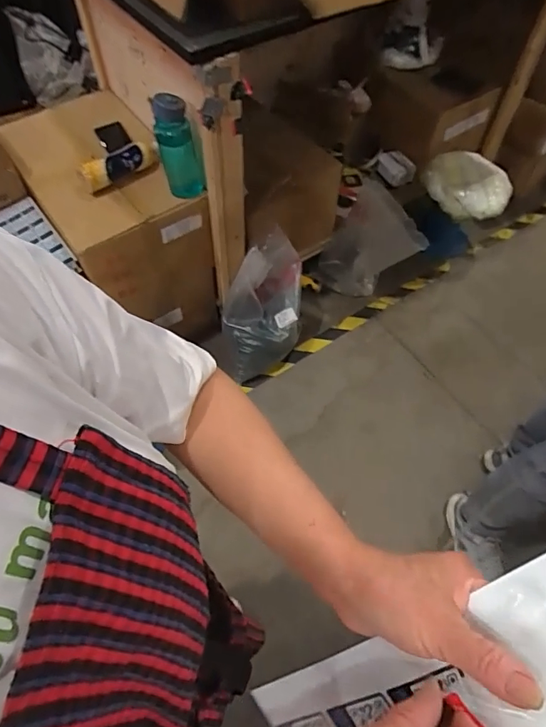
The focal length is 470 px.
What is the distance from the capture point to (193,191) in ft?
3.85

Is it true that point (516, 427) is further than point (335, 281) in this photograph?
No

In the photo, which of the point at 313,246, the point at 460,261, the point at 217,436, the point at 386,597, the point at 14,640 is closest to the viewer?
the point at 14,640

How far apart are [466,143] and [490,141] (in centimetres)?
9.6

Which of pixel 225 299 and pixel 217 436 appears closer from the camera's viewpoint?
pixel 217 436

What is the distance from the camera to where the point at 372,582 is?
0.27 m

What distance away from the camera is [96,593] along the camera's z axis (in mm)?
201

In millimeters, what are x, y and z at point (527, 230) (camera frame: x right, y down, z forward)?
(1114, -582, 2072)

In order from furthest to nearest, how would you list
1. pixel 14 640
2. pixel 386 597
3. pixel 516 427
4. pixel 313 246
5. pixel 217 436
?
pixel 313 246 → pixel 516 427 → pixel 217 436 → pixel 386 597 → pixel 14 640

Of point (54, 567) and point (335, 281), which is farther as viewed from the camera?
point (335, 281)

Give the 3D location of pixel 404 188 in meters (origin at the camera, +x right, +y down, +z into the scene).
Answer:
(0.518, -0.691, 1.870)

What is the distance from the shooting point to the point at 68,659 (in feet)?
0.64

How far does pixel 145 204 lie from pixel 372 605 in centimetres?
113.3

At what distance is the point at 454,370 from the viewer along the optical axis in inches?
60.50

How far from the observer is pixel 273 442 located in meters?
0.34

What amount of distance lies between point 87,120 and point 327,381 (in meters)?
1.07

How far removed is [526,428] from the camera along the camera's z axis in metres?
1.26

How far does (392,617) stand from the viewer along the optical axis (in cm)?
26.5

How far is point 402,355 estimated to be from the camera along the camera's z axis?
1599 millimetres

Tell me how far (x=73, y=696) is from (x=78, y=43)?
2.64m

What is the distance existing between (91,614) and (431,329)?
5.201 feet

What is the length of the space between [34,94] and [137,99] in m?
1.35

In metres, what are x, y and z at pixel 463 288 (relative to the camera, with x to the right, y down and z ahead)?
(0.778, -0.309, 1.937)
